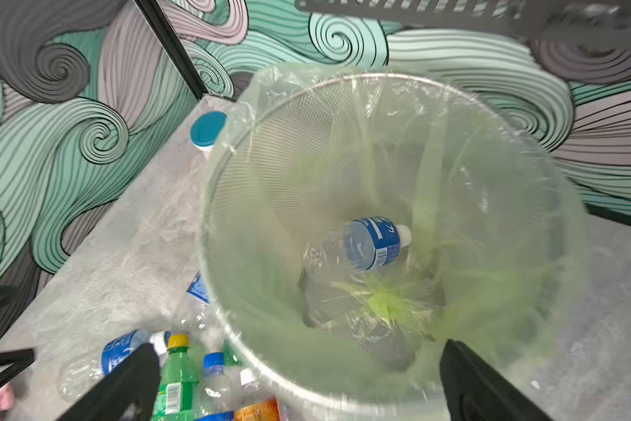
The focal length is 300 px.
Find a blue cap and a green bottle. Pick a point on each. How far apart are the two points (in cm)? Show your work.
Blue cap: pixel (208, 127), depth ≈ 61.2 cm
Green bottle: pixel (175, 420), depth ≈ 38.9 cm
Difference in the image plane ≈ 40.0 cm
Depth difference = 61.2 − 38.9 = 22.3 cm
Straight-line distance = √(difference in the image plane² + depth difference²) = √(40.0² + 22.3²) = 45.8 cm
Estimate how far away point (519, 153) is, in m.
0.222
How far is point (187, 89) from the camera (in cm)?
81.3
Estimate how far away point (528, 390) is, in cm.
36.4
